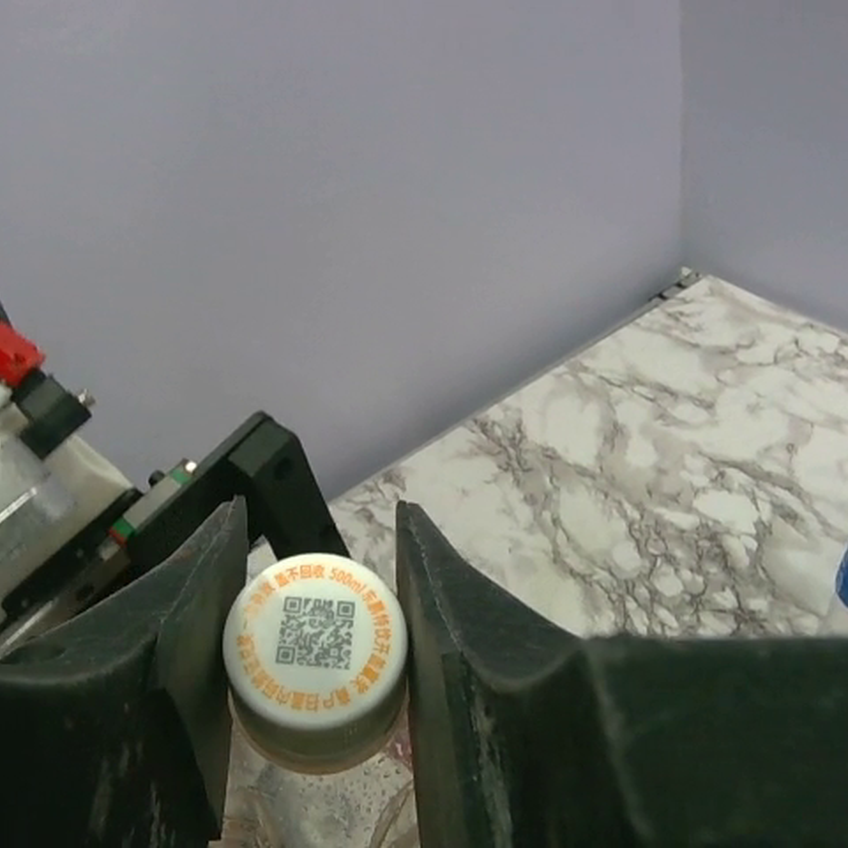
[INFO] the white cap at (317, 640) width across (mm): 28
